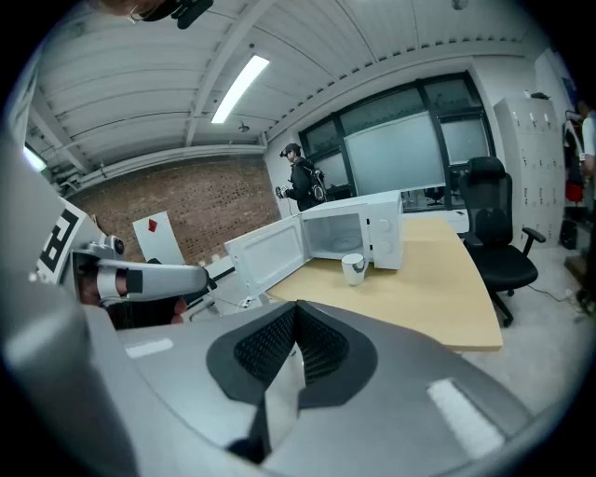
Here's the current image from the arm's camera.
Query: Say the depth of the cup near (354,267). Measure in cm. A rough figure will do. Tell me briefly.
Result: The cup near (354,267) is at a depth of 43 centimetres.
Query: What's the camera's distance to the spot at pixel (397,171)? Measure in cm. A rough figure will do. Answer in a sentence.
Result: The distance between the lens and the spot at pixel (397,171) is 204 centimetres.
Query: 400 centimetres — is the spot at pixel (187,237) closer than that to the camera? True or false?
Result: true
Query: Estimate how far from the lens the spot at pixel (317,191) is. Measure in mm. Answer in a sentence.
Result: The spot at pixel (317,191) appears at a camera distance of 1495 millimetres.
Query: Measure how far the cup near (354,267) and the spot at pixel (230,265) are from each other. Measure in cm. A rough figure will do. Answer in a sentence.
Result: The actual distance between the cup near (354,267) and the spot at pixel (230,265) is close to 281 centimetres.
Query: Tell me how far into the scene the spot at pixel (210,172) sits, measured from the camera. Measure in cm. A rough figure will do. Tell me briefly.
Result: The depth of the spot at pixel (210,172) is 236 centimetres.
